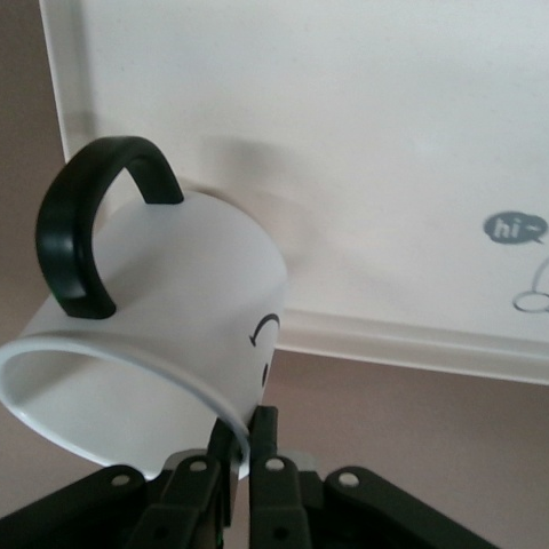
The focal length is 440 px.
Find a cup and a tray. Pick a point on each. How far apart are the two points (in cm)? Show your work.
Cup: at (150, 342), depth ≈ 12.6 cm
Tray: at (432, 157), depth ≈ 18.4 cm
Difference across the image ≈ 12.3 cm
Depth difference = 18.4 − 12.6 = 5.8 cm
Distance = √(difference across the image² + depth difference²) = √(12.3² + 5.8²) = 13.6 cm
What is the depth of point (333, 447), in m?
0.294
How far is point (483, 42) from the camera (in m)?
0.160
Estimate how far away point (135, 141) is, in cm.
13.6
